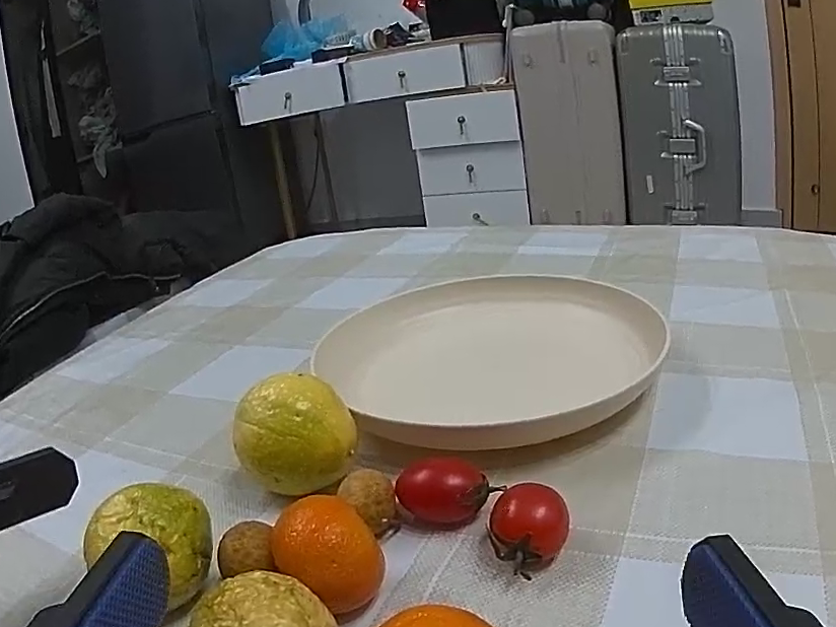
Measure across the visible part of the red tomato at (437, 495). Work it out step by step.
Physical span ≈ 3.0 cm
Endpoints: (420, 521), (461, 460)
Span in pixels = √((461 − 420)² + (521 − 460)²) = 73 px
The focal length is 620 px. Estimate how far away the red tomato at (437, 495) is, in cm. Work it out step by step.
Distance = focal length × physical span ÷ span in pixels = 620 × 3.0 ÷ 73 = 25.5 cm
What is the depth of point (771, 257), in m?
0.505
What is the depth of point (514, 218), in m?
2.015
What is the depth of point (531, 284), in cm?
43.7
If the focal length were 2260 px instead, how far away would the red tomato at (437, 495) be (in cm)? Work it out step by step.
Distance = focal length × physical span ÷ span in pixels = 2260 × 3.0 ÷ 73 = 92.9 cm
